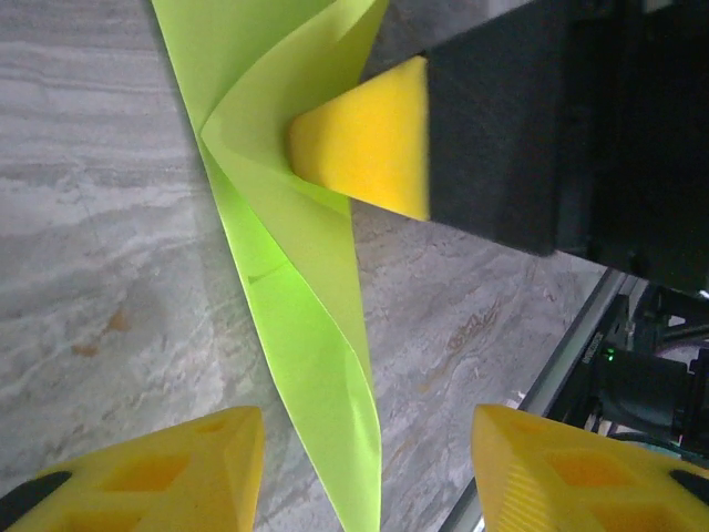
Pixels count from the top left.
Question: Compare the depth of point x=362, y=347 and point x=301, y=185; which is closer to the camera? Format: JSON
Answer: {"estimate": "point x=301, y=185"}

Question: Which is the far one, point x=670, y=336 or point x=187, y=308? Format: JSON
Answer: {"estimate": "point x=670, y=336"}

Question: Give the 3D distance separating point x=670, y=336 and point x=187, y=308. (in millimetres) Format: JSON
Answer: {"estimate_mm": 568}

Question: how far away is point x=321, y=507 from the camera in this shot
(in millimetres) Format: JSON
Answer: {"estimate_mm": 146}

